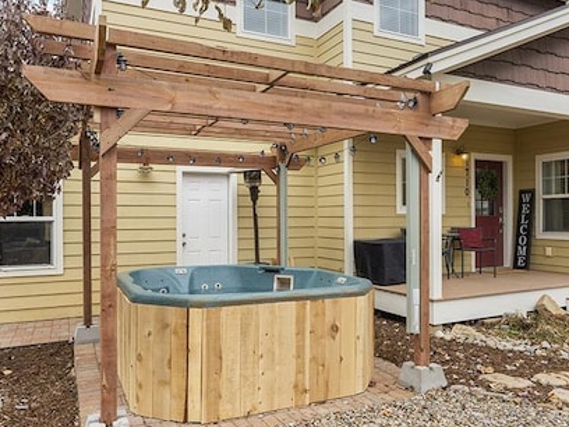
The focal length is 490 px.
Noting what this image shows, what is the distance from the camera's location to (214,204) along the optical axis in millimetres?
6934

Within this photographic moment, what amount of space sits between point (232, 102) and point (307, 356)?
1.81m

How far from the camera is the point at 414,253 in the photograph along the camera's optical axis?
503 cm

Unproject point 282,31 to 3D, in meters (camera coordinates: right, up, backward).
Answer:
(-0.03, 2.70, -7.27)

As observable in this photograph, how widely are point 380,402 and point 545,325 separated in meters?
3.01

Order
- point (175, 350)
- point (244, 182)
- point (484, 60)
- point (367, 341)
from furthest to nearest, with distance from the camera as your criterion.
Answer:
point (244, 182) > point (484, 60) > point (367, 341) > point (175, 350)

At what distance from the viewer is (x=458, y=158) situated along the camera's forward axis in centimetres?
768

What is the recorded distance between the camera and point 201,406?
314 centimetres

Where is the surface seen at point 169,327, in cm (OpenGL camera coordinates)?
(-74, -73, -311)

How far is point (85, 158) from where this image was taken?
479cm

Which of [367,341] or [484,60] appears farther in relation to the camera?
[484,60]

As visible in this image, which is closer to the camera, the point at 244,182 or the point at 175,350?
the point at 175,350

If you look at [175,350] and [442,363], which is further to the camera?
[442,363]

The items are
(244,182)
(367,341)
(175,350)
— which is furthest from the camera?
(244,182)

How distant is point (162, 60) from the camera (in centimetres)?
299

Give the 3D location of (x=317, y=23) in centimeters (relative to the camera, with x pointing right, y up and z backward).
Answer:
(50, 290, -745)

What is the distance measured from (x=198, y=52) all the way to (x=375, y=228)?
179 inches

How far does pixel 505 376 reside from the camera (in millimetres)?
4078

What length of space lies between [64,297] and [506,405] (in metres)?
5.18

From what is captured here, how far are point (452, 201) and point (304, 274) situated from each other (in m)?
3.64

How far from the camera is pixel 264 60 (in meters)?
3.04

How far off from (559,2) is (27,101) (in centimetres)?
905

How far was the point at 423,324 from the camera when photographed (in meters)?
3.71
